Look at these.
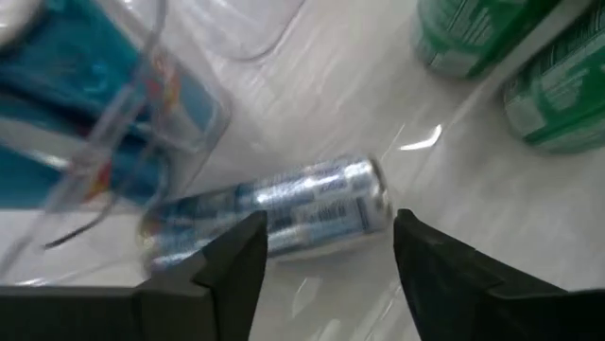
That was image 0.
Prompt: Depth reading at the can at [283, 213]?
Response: Approximately 0.158 m

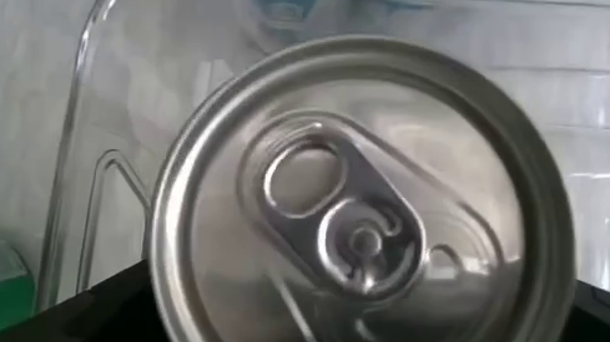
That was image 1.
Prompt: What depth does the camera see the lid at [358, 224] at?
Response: Approximately 0.069 m

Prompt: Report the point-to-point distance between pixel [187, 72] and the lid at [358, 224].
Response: Approximately 0.150 m

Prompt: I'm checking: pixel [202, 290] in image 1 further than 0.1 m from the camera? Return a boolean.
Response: False

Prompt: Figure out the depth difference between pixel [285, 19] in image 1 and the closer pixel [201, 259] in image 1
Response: Approximately 0.130 m

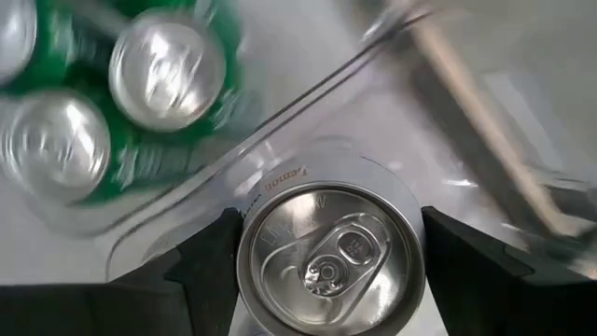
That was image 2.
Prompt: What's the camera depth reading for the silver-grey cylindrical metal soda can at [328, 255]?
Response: Approximately 0.098 m

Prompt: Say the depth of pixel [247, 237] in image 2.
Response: Approximately 0.094 m

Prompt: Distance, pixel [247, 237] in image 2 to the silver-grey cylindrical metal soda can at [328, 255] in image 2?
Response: Approximately 0.027 m

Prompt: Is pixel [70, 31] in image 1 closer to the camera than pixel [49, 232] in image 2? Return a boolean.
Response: True

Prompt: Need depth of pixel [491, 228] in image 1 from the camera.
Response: Approximately 0.068 m

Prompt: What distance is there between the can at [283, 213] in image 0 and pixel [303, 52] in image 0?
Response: Approximately 0.126 m

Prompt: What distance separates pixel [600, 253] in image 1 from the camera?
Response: Approximately 0.198 m

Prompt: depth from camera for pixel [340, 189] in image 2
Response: Approximately 0.096 m

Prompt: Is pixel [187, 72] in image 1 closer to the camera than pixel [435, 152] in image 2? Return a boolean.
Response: True

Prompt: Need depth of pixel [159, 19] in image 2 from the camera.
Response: Approximately 0.160 m

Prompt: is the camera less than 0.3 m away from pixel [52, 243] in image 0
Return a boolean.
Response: True

